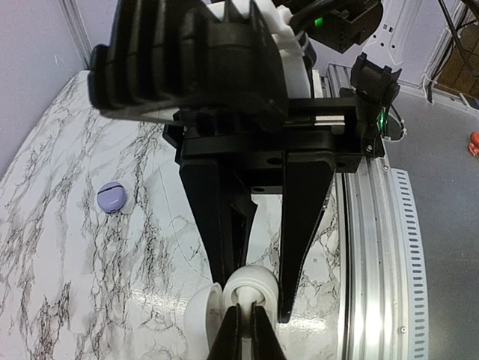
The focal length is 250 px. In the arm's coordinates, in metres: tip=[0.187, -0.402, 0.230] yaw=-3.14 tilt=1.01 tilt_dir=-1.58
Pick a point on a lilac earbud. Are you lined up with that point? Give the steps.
Lilac earbud: at (112, 194)
Going straight down, the gripper lands at: (244, 328)
Error right in the picture ~ -0.202 m
Error up in the picture ~ 0.178 m
Picture right, in the arm's axes = (cos(yaw), sin(yaw)) = (cos(-3.14), sin(-3.14)) = (-1.000, -0.002)
Picture up, in the arm's axes = (-sin(yaw), cos(yaw)) = (0.002, -1.000)
Move = error right * picture right + error up * picture up = -0.202 * (-1.000, -0.002) + 0.178 * (0.002, -1.000) = (0.202, -0.178) m
Goal = tip + move = (0.187, -0.402) + (0.202, -0.178) = (0.389, -0.580) m
Length of the move = sqrt(0.202**2 + (-0.178)**2) = 0.269 m
Lined up (within 0.02 m)? 0.269 >= 0.02, so no
